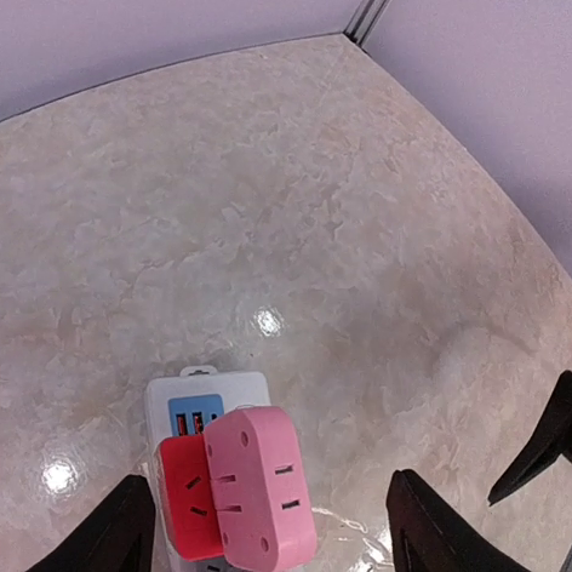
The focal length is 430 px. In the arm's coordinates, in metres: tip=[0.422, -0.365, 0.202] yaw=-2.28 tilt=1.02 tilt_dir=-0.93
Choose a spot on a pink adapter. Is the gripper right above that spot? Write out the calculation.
Pink adapter: at (251, 444)
Where the gripper would land: (200, 499)
Error right in the image ≈ 0.011 m
Error up in the image ≈ 0.020 m
Image right, in the arm's axes = (cos(yaw), sin(yaw)) = (cos(-2.28), sin(-2.28)) = (-0.651, -0.759)
Image up, in the arm's axes = (-sin(yaw), cos(yaw)) = (0.759, -0.651)
Move = error right × image right + error up × image up = 0.011 × (-0.651, -0.759) + 0.020 × (0.759, -0.651) = (0.008, -0.021) m
Target = tip + move = (0.422, -0.365) + (0.008, -0.021) = (0.430, -0.386) m
Length of the move = √(0.008² + (-0.021)²) = 0.022 m
Lined up (within 0.02 m)? 0.022 ≥ 0.02, so no
